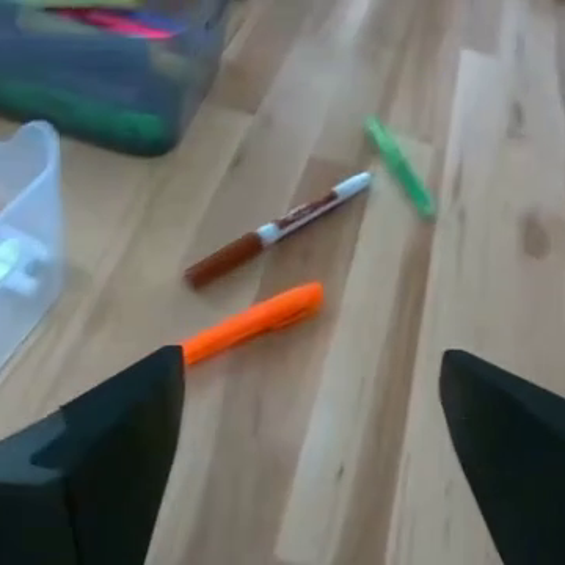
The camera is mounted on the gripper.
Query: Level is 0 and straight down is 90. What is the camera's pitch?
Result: about 55 degrees
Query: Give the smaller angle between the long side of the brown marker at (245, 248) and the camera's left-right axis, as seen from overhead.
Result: about 42 degrees
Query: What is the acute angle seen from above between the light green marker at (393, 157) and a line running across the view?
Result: about 72 degrees
